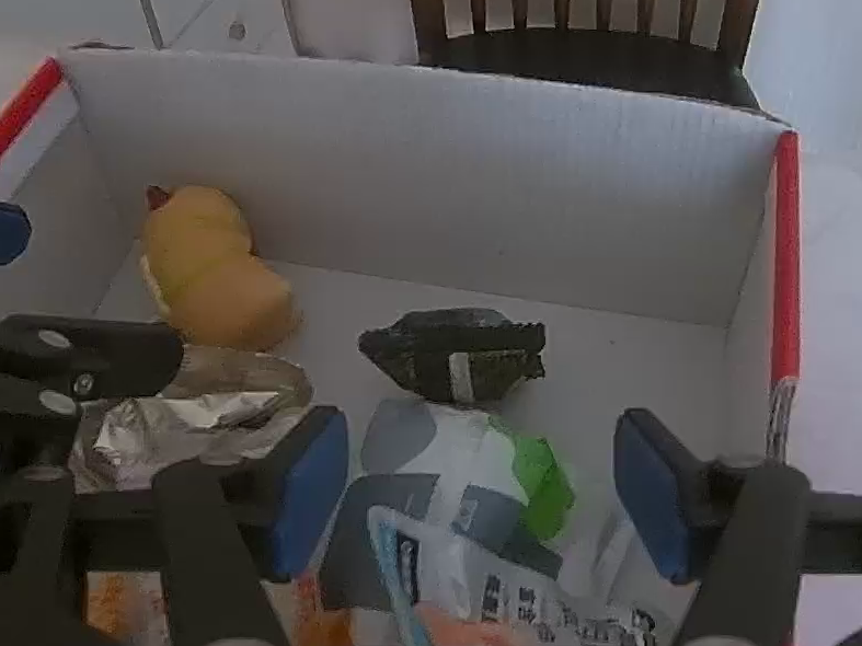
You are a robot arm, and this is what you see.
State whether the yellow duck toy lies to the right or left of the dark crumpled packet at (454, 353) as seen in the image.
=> left
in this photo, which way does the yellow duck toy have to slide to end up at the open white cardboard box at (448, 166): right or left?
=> right
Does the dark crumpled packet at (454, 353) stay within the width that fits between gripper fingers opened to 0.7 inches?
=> No
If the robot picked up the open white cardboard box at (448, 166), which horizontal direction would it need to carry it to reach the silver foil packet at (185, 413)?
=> left
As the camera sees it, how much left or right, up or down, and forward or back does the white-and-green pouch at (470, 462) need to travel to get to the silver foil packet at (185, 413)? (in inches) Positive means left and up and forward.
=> 3.6, 0.4, 0.5
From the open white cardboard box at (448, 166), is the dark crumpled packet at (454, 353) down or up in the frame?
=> down
